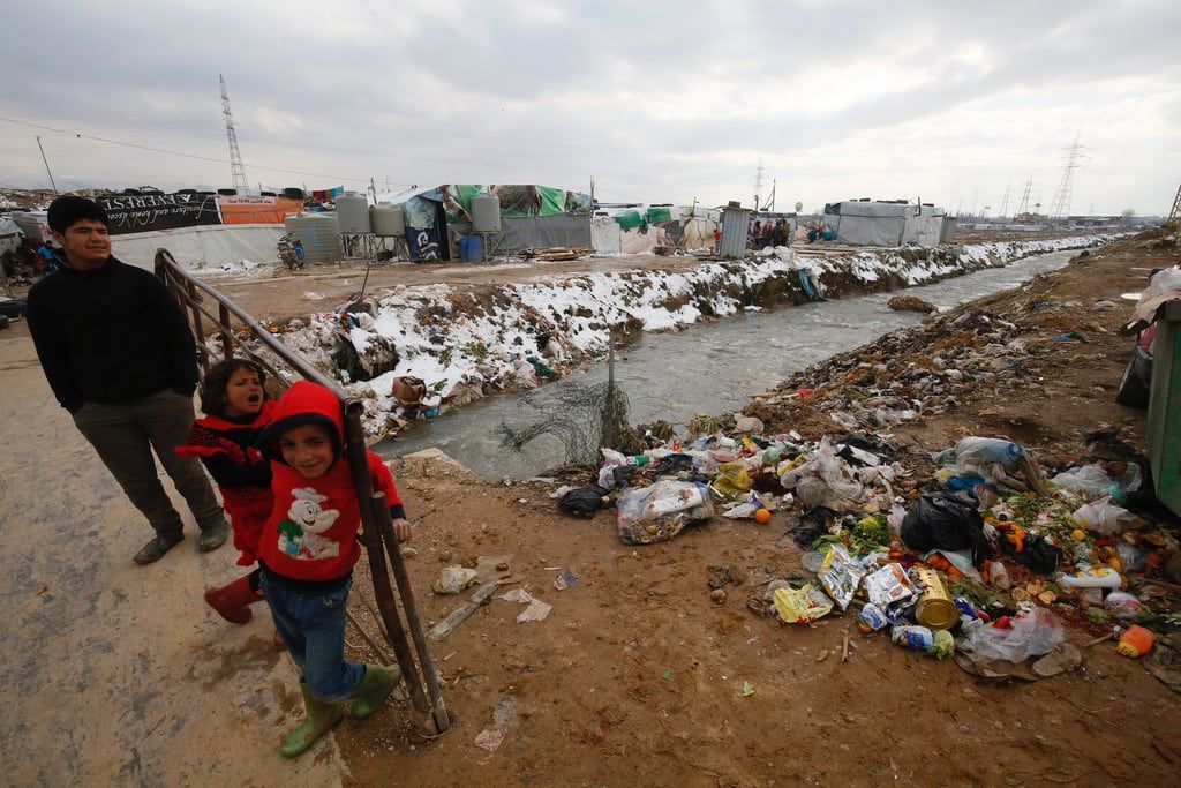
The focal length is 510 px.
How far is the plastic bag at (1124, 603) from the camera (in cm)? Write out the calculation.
Opposite edges: (1104, 605), (1143, 605)
Physical size ≈ 19.5 cm
Apparent size = 1143 − 1104 = 39 px
Depth = focal length × physical size ÷ apparent size = 510 × 19.5 ÷ 39 = 255.0 cm
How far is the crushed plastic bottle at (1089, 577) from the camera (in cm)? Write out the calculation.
Opposite edges: (1057, 577), (1122, 579)
Physical size ≈ 35.0 cm
Apparent size = √((1122 − 1057)² + (579 − 577)²) = 65 px
Depth = focal length × physical size ÷ apparent size = 510 × 35.0 ÷ 65 = 274.6 cm
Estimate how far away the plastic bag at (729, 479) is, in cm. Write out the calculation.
Opposite edges: (712, 483), (751, 483)
Physical size ≈ 31.5 cm
Apparent size = 751 − 712 = 39 px
Depth = focal length × physical size ÷ apparent size = 510 × 31.5 ÷ 39 = 411.9 cm
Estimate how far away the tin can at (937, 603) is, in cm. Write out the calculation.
Opposite edges: (934, 570), (934, 630)
Physical size ≈ 30.2 cm
Apparent size = 630 − 570 = 60 px
Depth = focal length × physical size ÷ apparent size = 510 × 30.2 ÷ 60 = 256.7 cm
